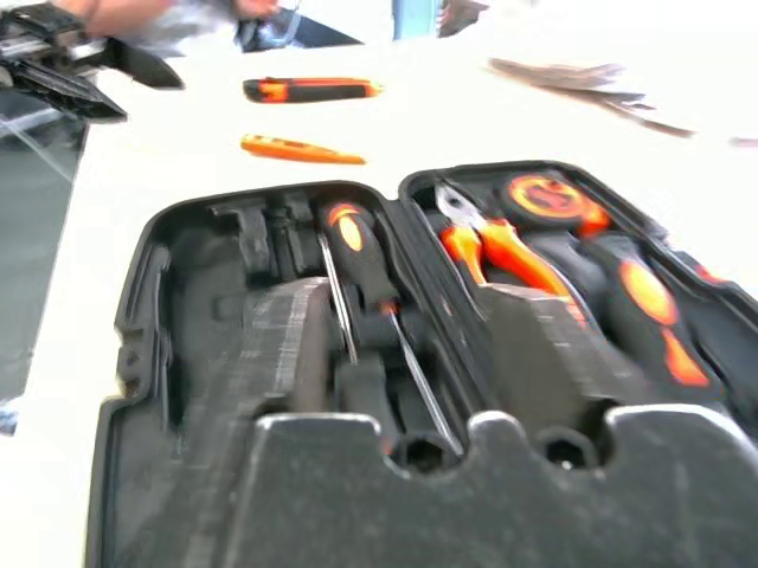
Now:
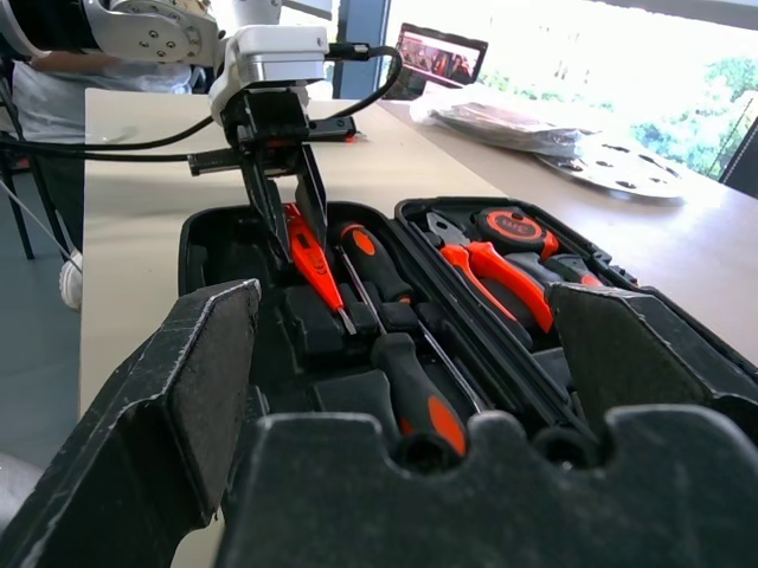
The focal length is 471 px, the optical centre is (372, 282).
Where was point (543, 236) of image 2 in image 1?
[584, 209]
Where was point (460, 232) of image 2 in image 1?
[476, 211]
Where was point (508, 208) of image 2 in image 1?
[545, 174]
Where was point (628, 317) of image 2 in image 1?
on the gripper
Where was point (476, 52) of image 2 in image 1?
out of view
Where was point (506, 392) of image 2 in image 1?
hidden
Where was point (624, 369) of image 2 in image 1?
on the gripper
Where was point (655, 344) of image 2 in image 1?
on the gripper
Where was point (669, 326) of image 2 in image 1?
on the gripper
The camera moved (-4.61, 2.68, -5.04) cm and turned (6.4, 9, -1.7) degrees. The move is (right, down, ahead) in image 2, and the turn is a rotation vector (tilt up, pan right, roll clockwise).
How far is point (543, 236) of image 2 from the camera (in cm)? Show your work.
Match in image 1: (584, 209)
Lens distortion: small
With the camera's turn undone = (584, 209) rotated by (-6.4, -9, 1.7) degrees = (500, 270)
Parallax in x = 500 − 543 = -43 px
Pixels from centre = 500 − 372 = 128 px
Depth = (focal length × move right − pixels from centre × move ahead) ÷ parallax = (471 × (-4.61) − 128 × (-5.04)) ÷ (-43) = (-2171.31 − (-645.12)) ÷ (-43) = -1526.19 ÷ (-43) = 35.5 cm
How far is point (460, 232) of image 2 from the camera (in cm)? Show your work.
Match in image 1: (476, 211)
Lens distortion: small
With the camera's turn undone = (476, 211) rotated by (-6.4, -9, 1.7) degrees = (401, 267)
Parallax in x = 401 − 460 = -59 px
Pixels from centre = 401 − 372 = 29 px
Depth = (focal length × move right − pixels from centre × move ahead) ÷ parallax = (471 × (-4.61) − 29 × (-5.04)) ÷ (-59) = (-2171.31 − (-146.16)) ÷ (-59) = -2025.15 ÷ (-59) = 34.3 cm
